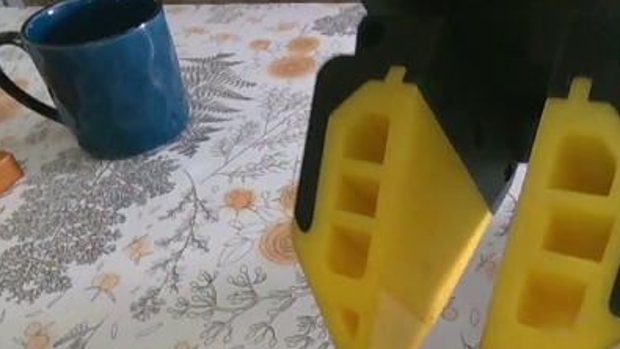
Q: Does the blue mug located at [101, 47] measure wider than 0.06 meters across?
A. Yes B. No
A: A. Yes
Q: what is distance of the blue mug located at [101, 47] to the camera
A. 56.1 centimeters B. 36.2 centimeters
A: B. 36.2 centimeters
